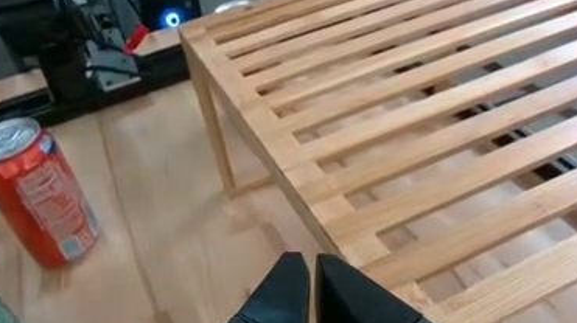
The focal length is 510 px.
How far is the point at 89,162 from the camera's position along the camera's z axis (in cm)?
55.9

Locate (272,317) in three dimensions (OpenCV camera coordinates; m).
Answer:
(-0.002, 0.023, 0.073)

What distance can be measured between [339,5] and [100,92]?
38.4 centimetres

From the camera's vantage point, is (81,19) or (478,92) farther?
(81,19)

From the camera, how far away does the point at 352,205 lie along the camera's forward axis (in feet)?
0.756

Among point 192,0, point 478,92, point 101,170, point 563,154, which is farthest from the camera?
point 192,0

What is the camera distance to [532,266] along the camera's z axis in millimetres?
181

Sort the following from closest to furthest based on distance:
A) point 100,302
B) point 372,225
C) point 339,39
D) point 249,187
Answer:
point 372,225 → point 339,39 → point 100,302 → point 249,187

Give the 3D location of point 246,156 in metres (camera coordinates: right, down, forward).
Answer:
(-0.044, -0.005, 0.529)

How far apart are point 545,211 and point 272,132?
0.132 metres

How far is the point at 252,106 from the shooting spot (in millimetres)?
287

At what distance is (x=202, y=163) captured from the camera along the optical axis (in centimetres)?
52.8

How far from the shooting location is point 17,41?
56.4cm

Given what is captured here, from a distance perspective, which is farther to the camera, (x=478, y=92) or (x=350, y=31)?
(x=350, y=31)

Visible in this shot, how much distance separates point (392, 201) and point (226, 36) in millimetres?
206

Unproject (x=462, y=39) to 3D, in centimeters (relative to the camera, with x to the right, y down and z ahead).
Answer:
(10.5, -7.3, 31.2)

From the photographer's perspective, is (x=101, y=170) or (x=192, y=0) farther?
(x=192, y=0)

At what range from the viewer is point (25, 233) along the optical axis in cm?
40.8

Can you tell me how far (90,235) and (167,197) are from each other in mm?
81

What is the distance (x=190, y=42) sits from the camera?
0.364m

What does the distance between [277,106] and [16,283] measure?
30.7 cm

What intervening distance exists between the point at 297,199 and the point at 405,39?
153 millimetres

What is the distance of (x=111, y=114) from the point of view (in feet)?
2.084
